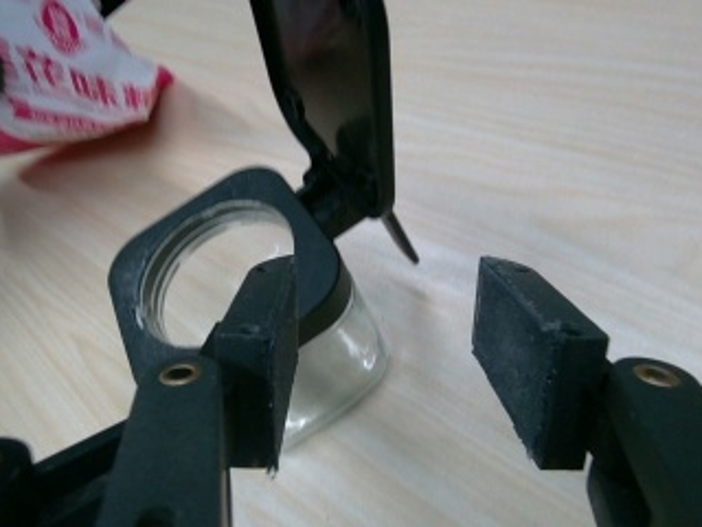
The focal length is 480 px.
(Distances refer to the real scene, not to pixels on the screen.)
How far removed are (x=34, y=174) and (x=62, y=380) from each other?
203mm

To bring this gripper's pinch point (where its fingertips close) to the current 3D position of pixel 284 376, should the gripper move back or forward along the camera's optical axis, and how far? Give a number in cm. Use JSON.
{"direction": "back", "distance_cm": 3.3}

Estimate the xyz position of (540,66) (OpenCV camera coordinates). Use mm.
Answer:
(114, -118, 287)

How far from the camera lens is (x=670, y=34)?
0.273 metres

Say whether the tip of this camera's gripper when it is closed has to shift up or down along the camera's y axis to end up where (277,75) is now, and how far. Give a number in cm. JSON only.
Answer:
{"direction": "up", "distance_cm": 6.9}

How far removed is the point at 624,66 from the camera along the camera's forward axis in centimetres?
26.9

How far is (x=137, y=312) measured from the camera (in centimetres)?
15.8

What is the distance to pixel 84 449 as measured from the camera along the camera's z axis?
63 millimetres

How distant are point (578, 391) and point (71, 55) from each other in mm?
325

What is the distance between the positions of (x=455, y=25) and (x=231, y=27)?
0.655 ft

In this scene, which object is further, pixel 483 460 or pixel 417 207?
pixel 417 207

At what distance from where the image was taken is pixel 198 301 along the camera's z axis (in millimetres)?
259

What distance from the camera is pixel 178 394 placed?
0.209ft

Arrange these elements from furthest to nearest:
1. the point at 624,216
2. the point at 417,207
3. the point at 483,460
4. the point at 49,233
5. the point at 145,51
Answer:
the point at 145,51, the point at 49,233, the point at 417,207, the point at 624,216, the point at 483,460

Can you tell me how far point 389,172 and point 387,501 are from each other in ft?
0.429

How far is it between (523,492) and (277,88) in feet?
0.548

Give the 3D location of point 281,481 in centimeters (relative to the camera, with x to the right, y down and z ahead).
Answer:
(-2.9, 9.0, 19.7)

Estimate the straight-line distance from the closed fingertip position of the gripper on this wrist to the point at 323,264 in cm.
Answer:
3.8

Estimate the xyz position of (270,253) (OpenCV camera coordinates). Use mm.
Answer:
(-44, -5, 264)

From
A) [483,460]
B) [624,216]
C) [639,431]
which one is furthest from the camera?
[624,216]

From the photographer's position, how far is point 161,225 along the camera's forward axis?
0.577 ft

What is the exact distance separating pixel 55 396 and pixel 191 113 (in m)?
0.218

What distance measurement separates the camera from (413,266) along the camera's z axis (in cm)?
23.5

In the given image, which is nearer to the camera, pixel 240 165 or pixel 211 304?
pixel 211 304

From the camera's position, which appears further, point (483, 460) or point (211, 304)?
point (211, 304)

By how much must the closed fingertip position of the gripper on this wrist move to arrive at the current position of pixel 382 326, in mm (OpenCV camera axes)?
(7, 23, 111)

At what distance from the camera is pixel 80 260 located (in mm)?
304
